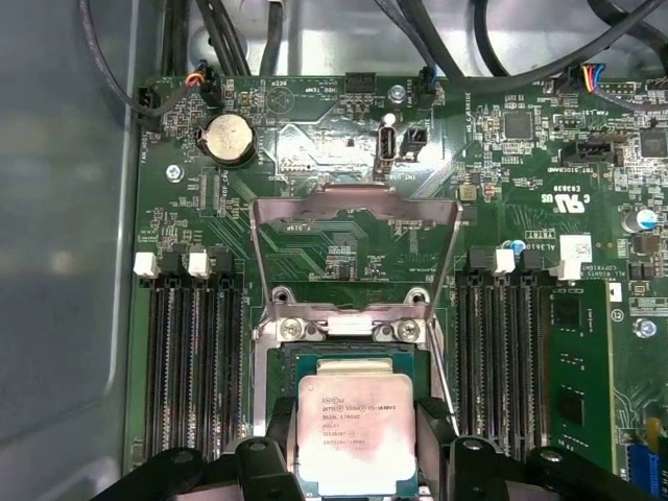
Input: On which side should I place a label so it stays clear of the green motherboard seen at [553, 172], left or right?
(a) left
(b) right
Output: (a) left
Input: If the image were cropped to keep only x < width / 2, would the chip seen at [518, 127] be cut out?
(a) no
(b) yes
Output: (b) yes
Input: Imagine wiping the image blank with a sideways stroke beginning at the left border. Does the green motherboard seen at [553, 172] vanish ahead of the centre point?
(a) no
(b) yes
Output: (a) no
